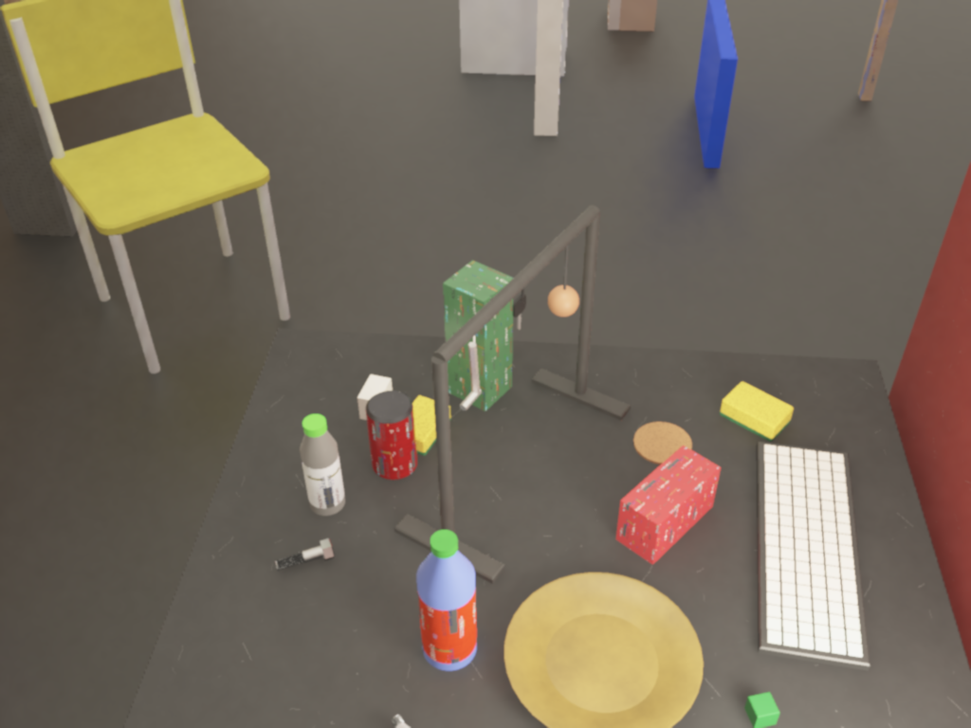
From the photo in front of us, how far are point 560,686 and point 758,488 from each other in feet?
1.390

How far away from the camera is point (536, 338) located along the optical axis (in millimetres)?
2753

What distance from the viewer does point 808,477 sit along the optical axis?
1.438 metres

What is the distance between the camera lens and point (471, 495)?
4.723 ft

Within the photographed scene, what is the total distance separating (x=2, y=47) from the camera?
2736 millimetres

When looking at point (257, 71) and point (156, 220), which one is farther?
point (257, 71)

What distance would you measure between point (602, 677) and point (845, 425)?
592mm

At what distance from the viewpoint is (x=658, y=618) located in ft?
4.157

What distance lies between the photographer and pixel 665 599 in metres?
1.278

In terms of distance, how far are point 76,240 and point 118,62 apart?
0.762 metres

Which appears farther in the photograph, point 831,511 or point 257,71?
point 257,71

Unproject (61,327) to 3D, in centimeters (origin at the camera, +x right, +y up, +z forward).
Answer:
(-117.4, 10.1, 280.5)

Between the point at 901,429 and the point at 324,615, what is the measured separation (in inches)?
38.22

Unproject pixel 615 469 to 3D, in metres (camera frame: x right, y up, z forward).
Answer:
(0.190, -0.154, 1.474)

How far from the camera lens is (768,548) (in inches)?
52.88

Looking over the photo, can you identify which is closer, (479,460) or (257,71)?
(479,460)

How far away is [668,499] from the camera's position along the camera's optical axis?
1325 mm
